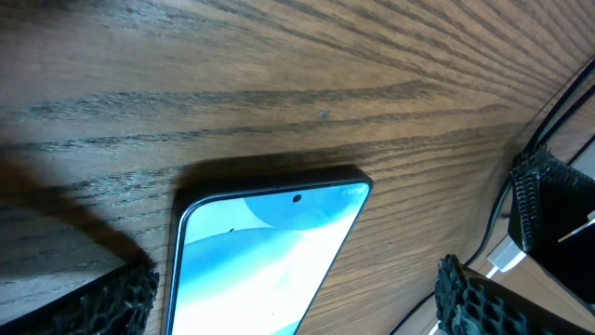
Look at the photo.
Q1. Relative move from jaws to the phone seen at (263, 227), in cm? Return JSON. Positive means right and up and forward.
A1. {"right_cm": -1.1, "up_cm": 0.9, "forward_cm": 1.2}

